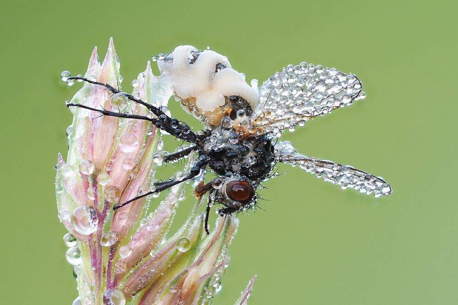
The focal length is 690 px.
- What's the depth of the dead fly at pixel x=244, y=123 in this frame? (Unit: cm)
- roughly 2.9 cm
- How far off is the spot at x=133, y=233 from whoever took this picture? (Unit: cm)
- roughly 2.5 cm
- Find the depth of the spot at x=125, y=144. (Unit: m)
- roughly 0.025 m
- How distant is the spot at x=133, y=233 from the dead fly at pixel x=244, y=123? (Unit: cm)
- roughly 0.7 cm
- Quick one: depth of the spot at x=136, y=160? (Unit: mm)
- roughly 25 mm
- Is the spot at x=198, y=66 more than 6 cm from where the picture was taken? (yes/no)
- no
